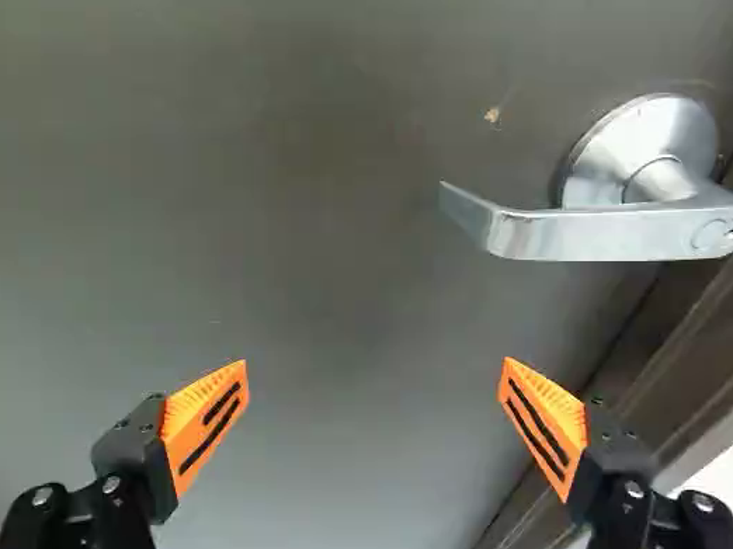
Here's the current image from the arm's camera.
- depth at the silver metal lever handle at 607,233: 0.148 m
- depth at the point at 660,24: 0.161 m
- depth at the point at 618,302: 0.261 m
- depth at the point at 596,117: 0.185 m
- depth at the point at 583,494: 0.110 m
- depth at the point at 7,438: 0.349 m
